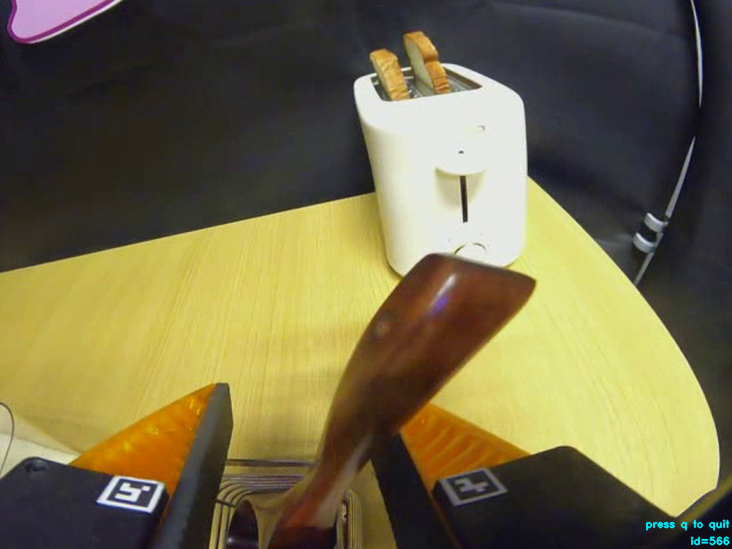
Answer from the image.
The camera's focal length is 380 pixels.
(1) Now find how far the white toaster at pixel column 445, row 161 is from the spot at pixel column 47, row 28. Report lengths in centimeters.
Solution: about 36.9 cm
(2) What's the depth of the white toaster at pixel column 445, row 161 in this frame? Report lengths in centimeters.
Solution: about 22.0 cm
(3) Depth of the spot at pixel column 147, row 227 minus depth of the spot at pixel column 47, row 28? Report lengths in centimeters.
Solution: about 25.7 cm
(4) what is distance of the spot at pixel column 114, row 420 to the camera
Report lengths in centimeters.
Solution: about 23.8 cm
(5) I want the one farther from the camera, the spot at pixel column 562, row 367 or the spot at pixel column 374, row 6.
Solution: the spot at pixel column 374, row 6
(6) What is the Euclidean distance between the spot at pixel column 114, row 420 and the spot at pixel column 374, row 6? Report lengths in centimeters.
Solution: about 48.6 cm
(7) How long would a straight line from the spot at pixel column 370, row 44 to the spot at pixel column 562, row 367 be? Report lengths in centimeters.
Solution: about 36.0 cm
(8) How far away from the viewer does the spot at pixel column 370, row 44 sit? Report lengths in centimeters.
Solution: about 30.4 cm
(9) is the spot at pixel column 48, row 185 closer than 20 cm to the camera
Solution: no
